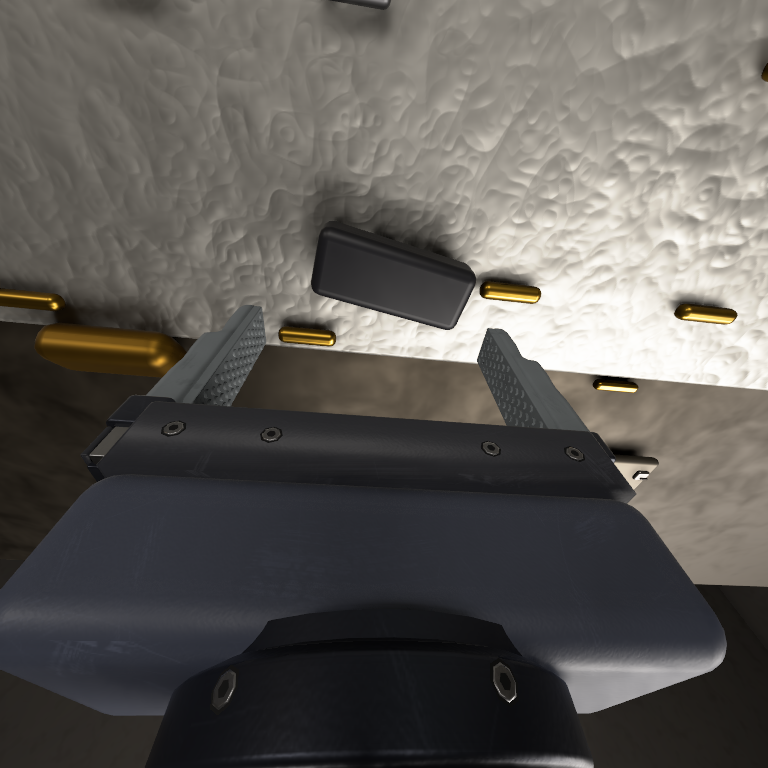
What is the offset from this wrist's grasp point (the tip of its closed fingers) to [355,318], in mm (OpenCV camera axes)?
(-22, -34, 125)

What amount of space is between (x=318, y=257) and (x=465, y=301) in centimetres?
11.3

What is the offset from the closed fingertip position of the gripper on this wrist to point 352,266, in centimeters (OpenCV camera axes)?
(-1.8, -5.8, 6.3)

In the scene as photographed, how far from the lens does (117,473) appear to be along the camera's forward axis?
6.1 centimetres

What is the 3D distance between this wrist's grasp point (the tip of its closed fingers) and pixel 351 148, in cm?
14.3

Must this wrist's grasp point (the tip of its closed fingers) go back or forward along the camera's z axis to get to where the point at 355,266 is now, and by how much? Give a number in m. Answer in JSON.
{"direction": "forward", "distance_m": 0.063}

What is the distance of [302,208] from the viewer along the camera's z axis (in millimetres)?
234

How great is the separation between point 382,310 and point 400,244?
1.94 inches

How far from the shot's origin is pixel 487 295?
0.858 feet

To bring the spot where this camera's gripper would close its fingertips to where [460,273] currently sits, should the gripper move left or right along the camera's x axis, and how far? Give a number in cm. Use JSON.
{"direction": "right", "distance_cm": 6.0}

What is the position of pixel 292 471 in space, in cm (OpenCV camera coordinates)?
(-1.8, 1.8, 6.4)

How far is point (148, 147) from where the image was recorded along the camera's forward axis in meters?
0.21

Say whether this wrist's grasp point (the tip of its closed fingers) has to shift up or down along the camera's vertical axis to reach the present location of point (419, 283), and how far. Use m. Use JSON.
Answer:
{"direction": "up", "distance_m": 0.049}

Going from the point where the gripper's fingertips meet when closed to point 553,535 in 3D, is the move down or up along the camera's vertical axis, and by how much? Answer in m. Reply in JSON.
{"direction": "down", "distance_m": 0.053}

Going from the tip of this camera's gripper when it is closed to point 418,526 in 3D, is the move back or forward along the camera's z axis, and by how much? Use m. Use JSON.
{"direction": "back", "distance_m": 0.106}

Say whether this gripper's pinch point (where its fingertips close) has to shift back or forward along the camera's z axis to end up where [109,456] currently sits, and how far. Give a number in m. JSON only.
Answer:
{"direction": "back", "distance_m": 0.100}

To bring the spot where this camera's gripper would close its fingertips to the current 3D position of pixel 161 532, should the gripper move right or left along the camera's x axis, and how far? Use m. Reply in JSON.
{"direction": "left", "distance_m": 0.031}

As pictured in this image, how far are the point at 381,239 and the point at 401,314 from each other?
56 mm

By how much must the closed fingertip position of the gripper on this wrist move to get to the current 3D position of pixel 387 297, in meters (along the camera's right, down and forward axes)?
(0.007, -0.040, 0.077)

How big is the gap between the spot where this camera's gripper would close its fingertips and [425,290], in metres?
0.09
